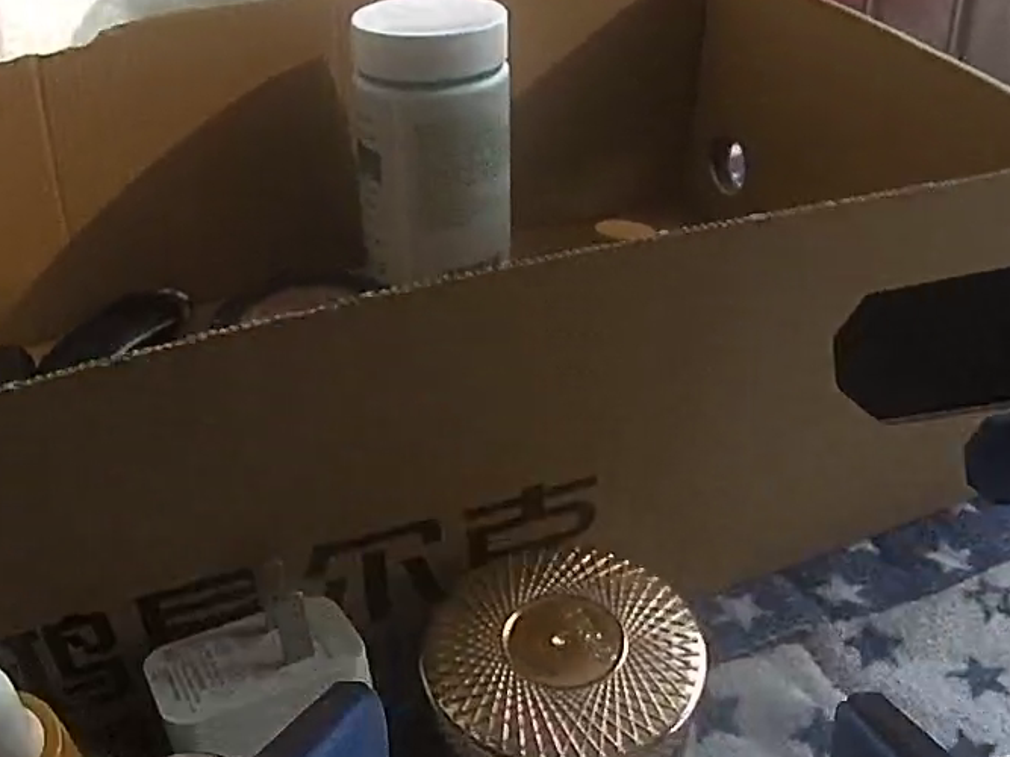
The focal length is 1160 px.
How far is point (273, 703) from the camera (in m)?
0.193
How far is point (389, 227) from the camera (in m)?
0.351
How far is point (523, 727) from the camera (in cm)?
19.8
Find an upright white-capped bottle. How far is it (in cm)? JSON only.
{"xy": [433, 127], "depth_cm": 33.0}
